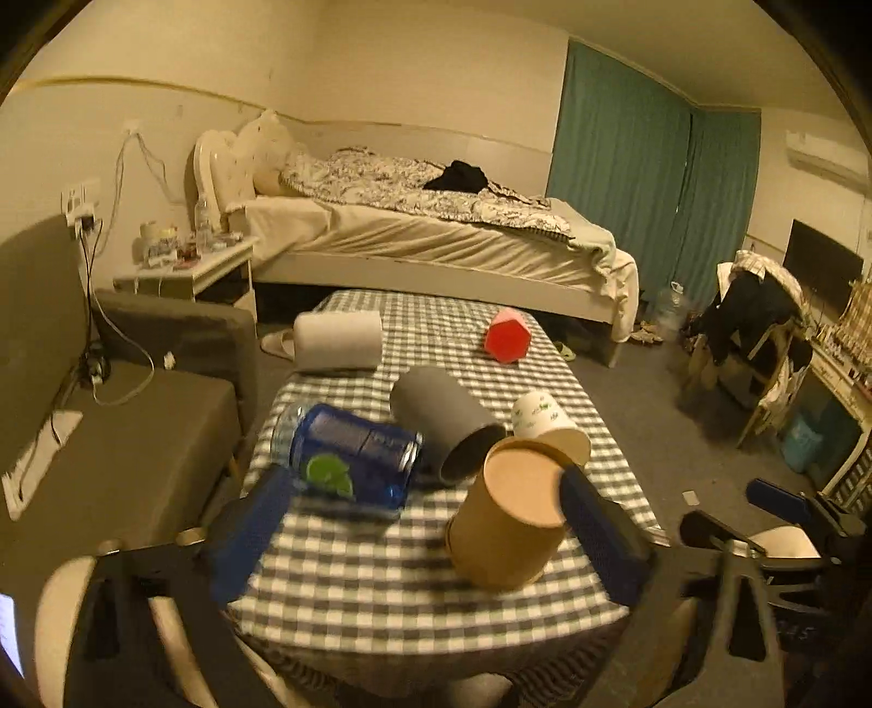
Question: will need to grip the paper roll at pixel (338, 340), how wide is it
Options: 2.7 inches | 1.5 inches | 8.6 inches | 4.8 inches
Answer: 2.7 inches

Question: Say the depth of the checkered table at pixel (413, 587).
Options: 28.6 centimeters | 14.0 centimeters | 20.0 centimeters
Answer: 20.0 centimeters

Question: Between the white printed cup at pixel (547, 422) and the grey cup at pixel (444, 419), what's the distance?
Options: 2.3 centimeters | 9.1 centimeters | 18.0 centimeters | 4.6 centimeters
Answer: 9.1 centimeters

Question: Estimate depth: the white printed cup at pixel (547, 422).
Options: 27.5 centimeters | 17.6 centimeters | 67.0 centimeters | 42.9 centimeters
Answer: 27.5 centimeters

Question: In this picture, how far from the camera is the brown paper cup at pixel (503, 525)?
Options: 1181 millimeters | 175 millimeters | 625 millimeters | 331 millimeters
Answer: 175 millimeters

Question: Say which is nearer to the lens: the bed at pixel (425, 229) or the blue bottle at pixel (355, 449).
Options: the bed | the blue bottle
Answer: the blue bottle

